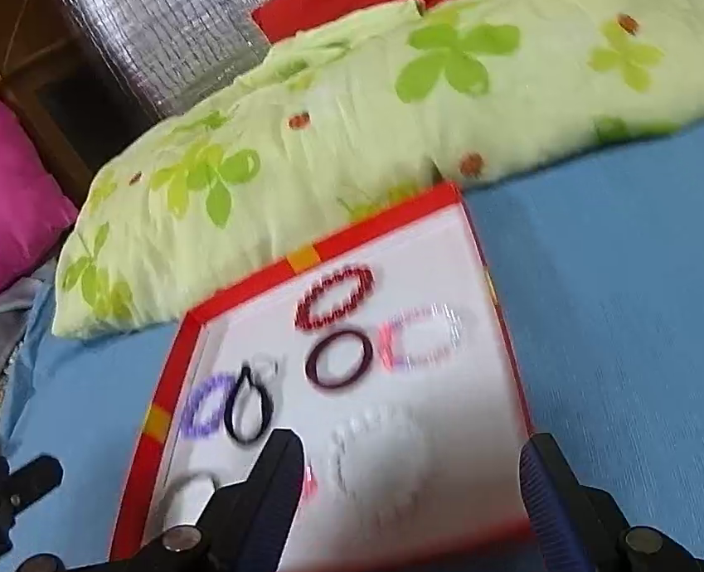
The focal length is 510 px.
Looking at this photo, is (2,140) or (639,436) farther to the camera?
(2,140)

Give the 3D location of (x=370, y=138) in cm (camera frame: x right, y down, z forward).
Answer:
(1.3, -11.3, 38.0)

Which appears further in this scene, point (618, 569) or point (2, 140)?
point (2, 140)

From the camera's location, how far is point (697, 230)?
0.26 m

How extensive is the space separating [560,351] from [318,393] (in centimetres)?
15.1

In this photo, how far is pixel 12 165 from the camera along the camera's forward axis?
30.99 inches

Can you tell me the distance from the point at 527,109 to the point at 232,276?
0.29 metres

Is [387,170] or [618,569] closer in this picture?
[618,569]

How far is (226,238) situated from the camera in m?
0.45

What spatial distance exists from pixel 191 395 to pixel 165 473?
0.242ft

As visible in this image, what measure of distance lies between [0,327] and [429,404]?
0.81 meters

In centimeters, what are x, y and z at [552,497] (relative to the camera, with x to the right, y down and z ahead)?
(3.9, 4.2, 8.9)

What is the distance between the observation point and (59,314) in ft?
1.81

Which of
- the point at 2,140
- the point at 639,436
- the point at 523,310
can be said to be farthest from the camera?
the point at 2,140

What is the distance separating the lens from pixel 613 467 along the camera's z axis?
191 millimetres

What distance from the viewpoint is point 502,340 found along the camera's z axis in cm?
27.2

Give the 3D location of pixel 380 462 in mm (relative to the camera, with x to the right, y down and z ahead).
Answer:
(14, 92, 254)

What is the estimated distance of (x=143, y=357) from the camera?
509 mm

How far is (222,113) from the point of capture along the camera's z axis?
2.165 ft

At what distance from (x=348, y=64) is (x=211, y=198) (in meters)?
0.17

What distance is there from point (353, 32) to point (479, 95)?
39.9 centimetres

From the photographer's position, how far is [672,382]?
20.2 cm

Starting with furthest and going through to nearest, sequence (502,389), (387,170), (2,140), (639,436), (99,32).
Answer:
(99,32) → (2,140) → (387,170) → (502,389) → (639,436)
